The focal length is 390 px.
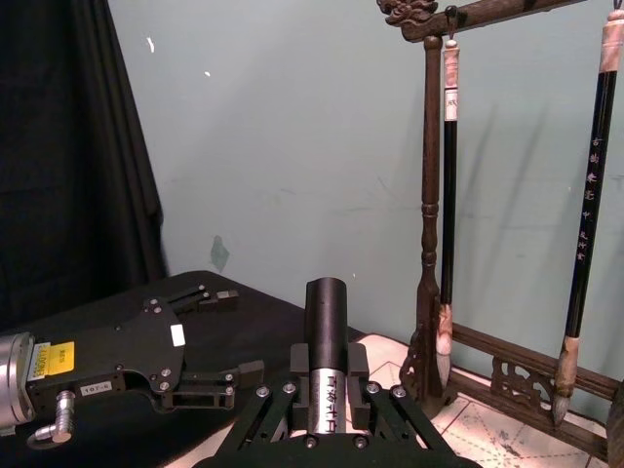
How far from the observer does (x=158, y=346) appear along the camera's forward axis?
267mm

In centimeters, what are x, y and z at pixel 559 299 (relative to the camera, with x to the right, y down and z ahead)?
(22.5, 5.9, 34.3)

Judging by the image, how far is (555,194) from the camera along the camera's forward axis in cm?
32.5

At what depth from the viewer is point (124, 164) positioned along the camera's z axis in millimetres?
800

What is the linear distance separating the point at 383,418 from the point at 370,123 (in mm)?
366

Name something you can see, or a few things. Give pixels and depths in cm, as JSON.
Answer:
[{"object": "marker", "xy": [326, 344], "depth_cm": 16.0}]

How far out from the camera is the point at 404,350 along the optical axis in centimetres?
46.1

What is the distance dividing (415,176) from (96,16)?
2.380 feet

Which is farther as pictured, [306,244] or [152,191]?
[152,191]

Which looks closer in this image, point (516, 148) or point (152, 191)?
point (516, 148)

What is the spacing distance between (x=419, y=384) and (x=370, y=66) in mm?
332

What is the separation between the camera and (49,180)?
748mm

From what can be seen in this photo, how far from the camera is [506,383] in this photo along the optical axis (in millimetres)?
288

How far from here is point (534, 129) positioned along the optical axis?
0.325 m

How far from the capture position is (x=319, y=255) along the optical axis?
0.551 meters

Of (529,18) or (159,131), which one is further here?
(159,131)

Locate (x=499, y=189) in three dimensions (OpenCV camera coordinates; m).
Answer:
(0.177, -0.042, 0.357)

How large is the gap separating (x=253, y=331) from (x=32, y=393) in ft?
1.050
